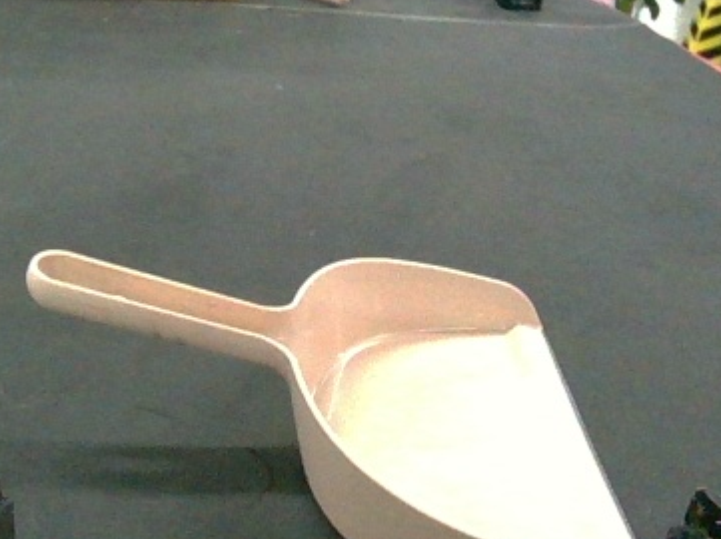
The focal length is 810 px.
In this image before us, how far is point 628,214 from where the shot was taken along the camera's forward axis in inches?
28.81

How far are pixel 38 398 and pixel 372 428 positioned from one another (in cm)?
18.1

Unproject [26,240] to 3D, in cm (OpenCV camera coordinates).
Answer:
(-25.1, -2.2, 58.4)

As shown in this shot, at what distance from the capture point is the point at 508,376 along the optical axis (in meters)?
0.48

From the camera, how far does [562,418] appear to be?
1.457 feet

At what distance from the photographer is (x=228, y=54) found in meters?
1.12

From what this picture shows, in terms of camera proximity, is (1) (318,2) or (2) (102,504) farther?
(1) (318,2)

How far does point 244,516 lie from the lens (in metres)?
0.36

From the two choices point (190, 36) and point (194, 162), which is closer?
point (194, 162)

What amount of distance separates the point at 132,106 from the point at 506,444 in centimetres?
63.5

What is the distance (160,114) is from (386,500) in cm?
66.2

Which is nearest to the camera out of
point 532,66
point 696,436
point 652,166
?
point 696,436

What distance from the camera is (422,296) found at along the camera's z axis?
497 millimetres

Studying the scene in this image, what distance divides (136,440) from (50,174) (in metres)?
0.39

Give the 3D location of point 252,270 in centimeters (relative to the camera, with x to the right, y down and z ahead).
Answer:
(-7.8, 0.1, 57.4)

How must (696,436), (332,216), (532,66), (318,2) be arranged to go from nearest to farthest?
(696,436)
(332,216)
(532,66)
(318,2)

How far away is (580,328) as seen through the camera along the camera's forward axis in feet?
1.77

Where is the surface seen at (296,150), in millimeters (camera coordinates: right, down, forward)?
(-65, -119, 806)

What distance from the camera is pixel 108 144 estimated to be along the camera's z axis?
2.561ft

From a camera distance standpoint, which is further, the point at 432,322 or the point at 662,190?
the point at 662,190

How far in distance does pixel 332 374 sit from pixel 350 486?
0.437 feet

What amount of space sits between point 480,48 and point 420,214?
0.65 metres

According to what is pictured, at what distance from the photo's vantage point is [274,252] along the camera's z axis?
0.61 m
